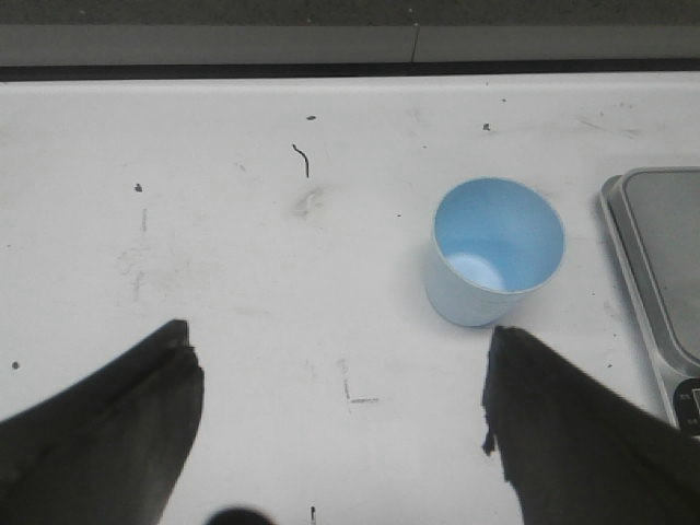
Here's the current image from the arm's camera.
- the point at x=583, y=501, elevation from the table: 25.3 centimetres
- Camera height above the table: 34.0 centimetres
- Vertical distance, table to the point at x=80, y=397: 25.7 centimetres
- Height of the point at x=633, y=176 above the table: 3.8 centimetres
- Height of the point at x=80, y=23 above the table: 5.4 centimetres
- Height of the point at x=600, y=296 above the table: 0.0 centimetres
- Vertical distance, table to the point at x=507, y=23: 5.7 centimetres
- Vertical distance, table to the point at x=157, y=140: 0.0 centimetres
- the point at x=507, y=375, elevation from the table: 23.7 centimetres
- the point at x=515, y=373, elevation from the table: 24.0 centimetres
